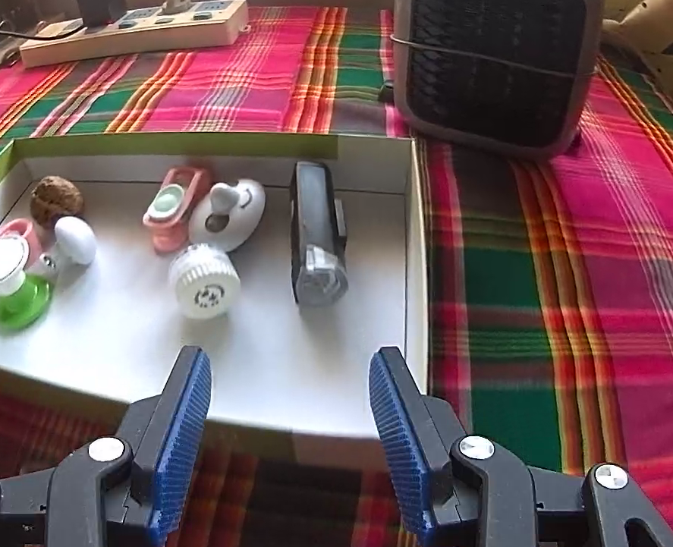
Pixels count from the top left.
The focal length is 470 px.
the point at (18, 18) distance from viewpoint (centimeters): 48.2
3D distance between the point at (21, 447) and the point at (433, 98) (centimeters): 27.0
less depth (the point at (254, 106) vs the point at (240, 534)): point at (240, 534)
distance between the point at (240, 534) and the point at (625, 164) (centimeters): 31.4
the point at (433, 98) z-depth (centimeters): 25.0
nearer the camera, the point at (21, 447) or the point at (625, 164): point at (21, 447)
